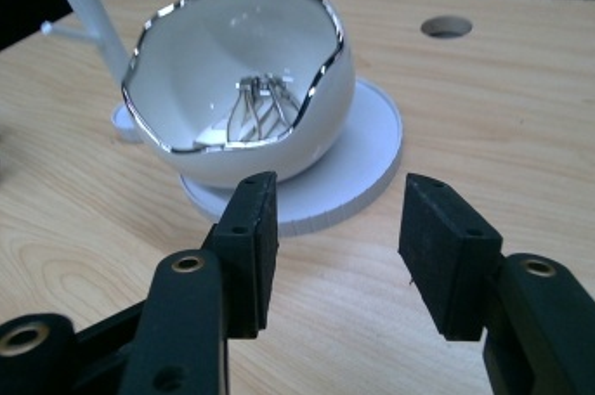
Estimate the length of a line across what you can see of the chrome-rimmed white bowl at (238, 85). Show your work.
True span ≈ 13.2 cm
Opposite edges: (122, 88), (354, 81)
Span in the image = √((354 - 122)² + (88 - 81)²) = 232 px
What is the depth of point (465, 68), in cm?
32.6
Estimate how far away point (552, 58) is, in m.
0.318
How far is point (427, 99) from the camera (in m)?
0.305
